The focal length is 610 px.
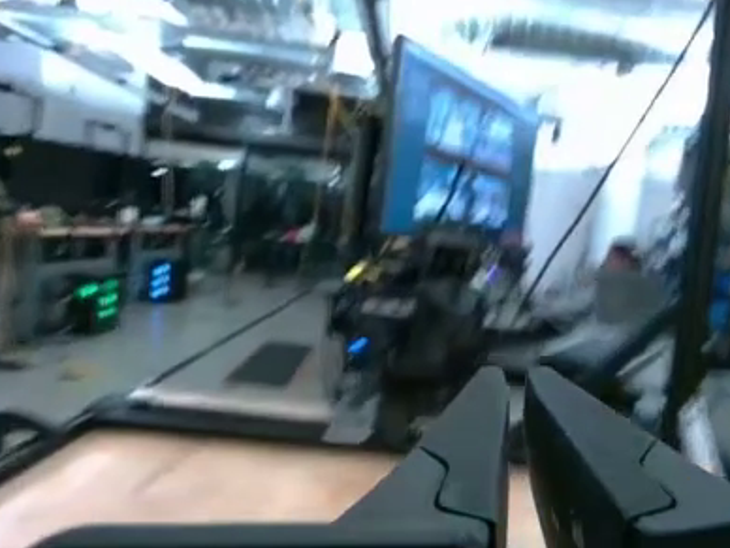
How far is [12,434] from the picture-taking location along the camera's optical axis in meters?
0.69

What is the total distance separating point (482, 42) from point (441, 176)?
3.00 metres

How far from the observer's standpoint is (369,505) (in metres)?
0.06

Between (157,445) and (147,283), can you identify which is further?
(147,283)

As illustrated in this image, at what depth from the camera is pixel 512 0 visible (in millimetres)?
3834

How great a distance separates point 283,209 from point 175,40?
60.23 inches

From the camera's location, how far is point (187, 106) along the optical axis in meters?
5.01

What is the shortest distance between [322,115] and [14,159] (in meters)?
2.09

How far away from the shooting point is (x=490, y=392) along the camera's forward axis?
9.3 cm

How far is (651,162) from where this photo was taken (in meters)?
3.54

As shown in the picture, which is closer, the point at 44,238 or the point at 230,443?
the point at 230,443

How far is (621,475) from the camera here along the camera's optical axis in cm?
6.3

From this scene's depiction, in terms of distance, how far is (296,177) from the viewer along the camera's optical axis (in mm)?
4975

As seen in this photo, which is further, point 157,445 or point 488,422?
point 157,445

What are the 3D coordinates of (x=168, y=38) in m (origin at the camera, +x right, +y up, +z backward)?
(-1.488, 1.812, -4.957)

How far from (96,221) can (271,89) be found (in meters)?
1.67

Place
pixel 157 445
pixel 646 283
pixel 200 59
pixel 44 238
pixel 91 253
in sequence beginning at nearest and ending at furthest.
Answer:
pixel 157 445 < pixel 646 283 < pixel 44 238 < pixel 91 253 < pixel 200 59

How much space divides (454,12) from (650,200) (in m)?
1.76

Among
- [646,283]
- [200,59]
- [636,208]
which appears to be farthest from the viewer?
[200,59]

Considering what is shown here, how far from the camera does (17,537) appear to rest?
52.3cm

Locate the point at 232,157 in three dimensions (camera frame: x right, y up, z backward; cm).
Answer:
(-101.9, 91.7, -500.6)

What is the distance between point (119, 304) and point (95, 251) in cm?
38.7

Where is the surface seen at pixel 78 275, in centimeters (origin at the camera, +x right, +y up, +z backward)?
(-173.2, -1.4, -401.3)
